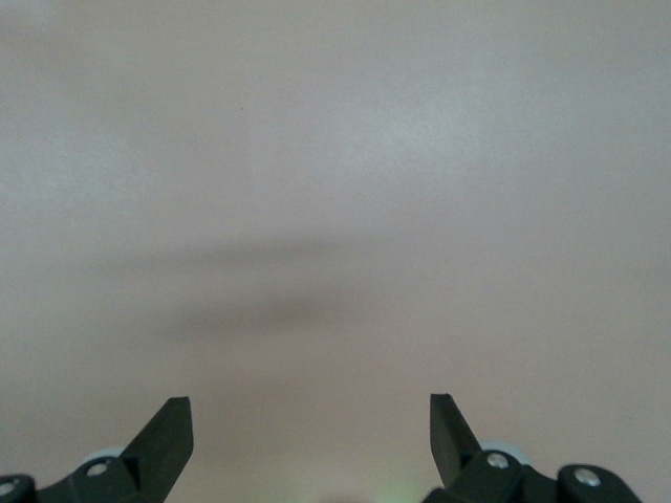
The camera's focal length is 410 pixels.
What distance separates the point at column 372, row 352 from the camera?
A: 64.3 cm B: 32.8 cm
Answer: A
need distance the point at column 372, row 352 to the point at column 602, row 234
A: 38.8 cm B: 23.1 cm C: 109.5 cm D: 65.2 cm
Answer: A
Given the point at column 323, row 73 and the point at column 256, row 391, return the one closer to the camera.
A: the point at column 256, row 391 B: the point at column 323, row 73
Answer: B
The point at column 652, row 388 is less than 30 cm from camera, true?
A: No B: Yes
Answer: A
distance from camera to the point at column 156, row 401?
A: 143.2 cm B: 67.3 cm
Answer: B
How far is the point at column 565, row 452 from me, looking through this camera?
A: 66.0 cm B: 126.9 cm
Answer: A
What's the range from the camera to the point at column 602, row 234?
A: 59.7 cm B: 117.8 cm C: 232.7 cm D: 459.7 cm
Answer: A
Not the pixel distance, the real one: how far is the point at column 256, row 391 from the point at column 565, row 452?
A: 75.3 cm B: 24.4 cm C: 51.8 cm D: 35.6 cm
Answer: C
